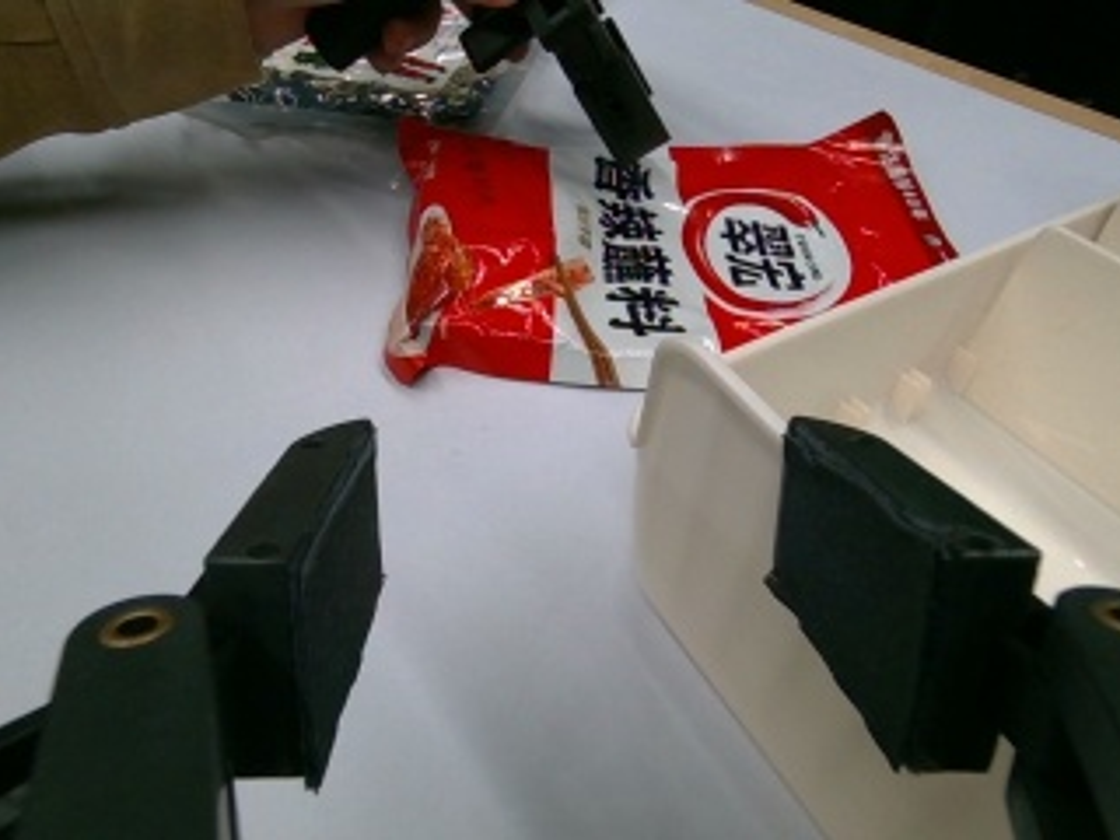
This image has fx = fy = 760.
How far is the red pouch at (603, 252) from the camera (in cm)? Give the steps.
Physical span ≈ 20.8 cm
Opposite edges: (409, 255), (948, 247)
Span in the image = √((948 − 409)² + (255 − 247)²) = 539 px
Distance from the camera = focal length × physical span / span in the image = 760 × 20.8 / 539 = 29.3 cm
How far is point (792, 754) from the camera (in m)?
0.15
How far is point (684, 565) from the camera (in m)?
0.16
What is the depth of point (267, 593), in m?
0.07
